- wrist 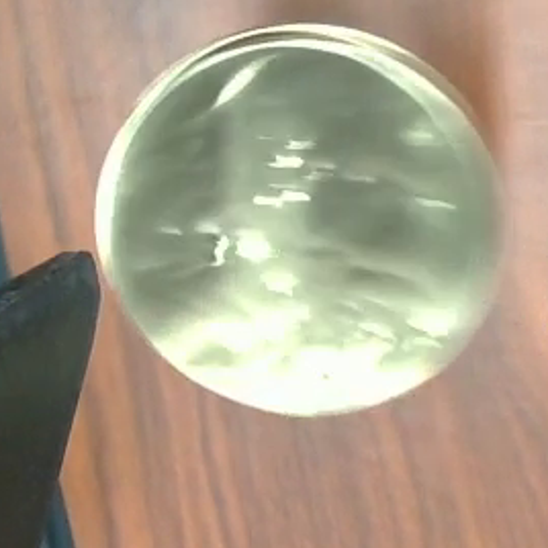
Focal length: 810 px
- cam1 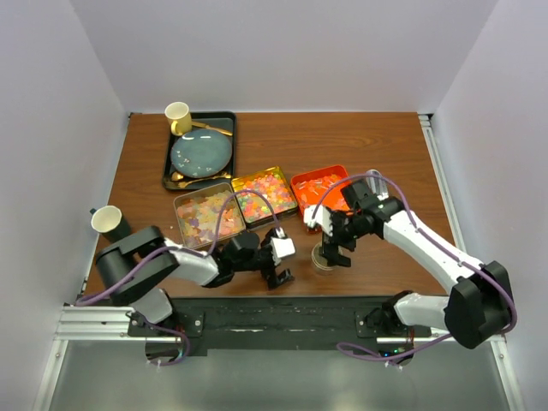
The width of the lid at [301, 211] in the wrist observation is 3.0 inches.
